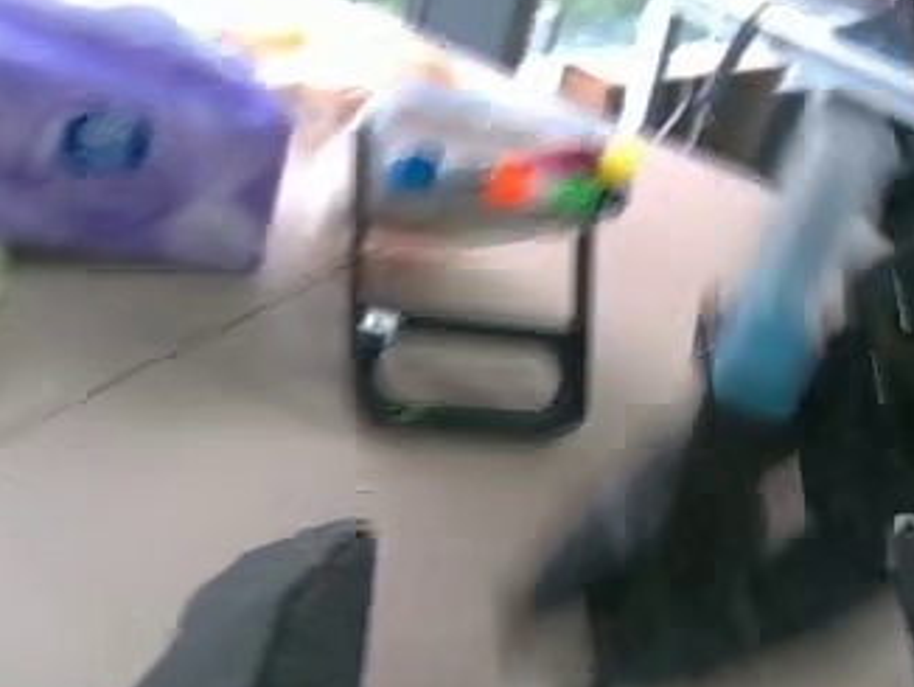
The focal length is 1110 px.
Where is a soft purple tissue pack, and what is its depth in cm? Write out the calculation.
Location: (65, 127)
Edges: (50, 244), (98, 10)
Size in pixels = sqrt((98 - 50)^2 + (244 - 10)^2) = 239 px
Physical size: about 7.4 cm
Distance = focal length * physical size / size in pixels = 1110 * 7.4 / 239 = 34.4 cm
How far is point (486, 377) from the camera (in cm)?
36.2
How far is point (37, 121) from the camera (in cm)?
32.4
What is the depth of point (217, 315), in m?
0.365
